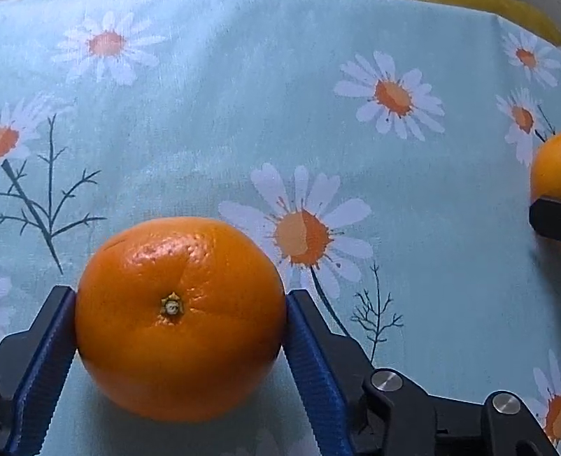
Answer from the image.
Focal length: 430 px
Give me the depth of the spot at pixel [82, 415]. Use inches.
~4.7 inches
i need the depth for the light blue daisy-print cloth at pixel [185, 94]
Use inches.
~7.1 inches
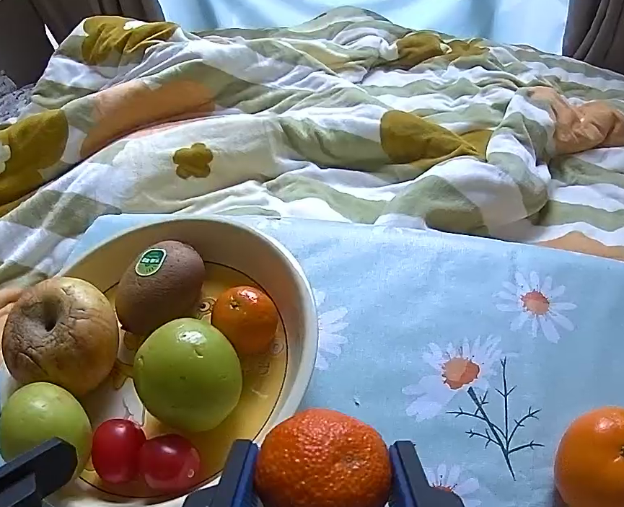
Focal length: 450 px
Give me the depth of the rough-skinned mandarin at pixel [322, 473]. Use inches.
~3.7 inches
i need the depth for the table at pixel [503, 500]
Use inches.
~7.0 inches
